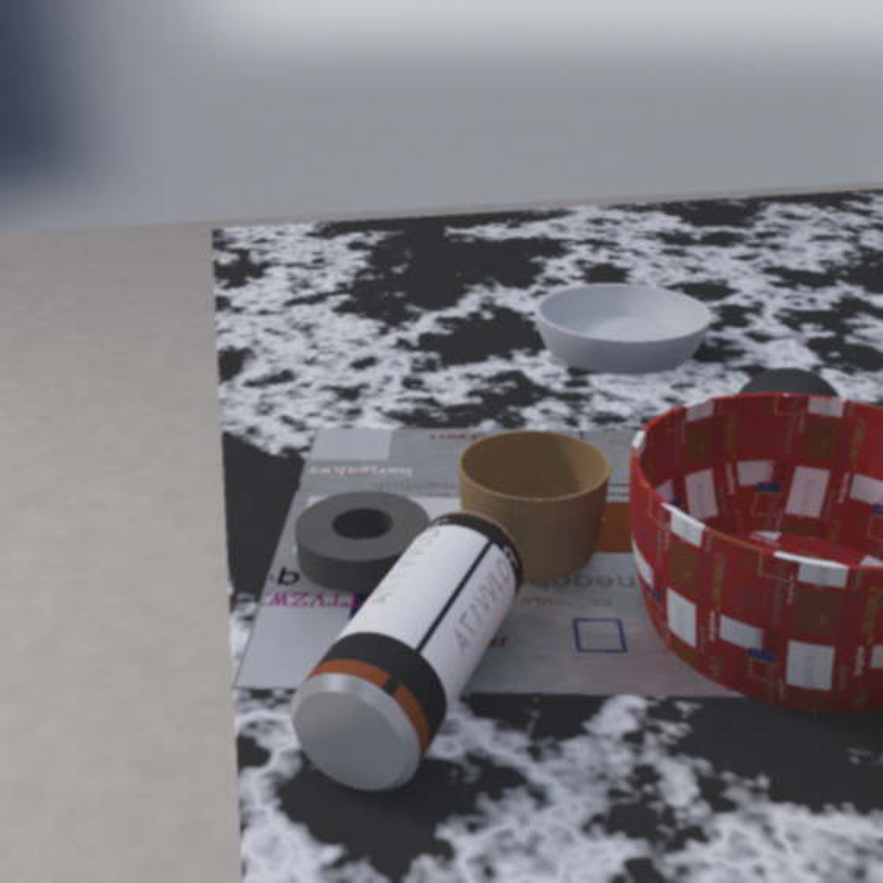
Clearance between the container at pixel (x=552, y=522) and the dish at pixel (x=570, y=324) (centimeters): 20.1
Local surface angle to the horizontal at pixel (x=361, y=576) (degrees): 90
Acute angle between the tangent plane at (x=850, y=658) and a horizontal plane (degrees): 80
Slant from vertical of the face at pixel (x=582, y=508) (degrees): 2
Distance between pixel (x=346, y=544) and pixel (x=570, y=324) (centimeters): 38.9
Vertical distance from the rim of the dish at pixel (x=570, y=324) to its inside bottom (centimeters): 2.5
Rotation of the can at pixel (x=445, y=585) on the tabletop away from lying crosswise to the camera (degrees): 68
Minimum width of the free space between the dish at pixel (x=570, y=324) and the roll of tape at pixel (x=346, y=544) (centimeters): 24.7
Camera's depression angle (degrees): 26
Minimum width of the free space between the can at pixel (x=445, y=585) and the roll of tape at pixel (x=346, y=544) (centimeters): 1.4
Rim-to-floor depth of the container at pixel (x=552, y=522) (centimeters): 4.7
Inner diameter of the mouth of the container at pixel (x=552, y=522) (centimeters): 7.5
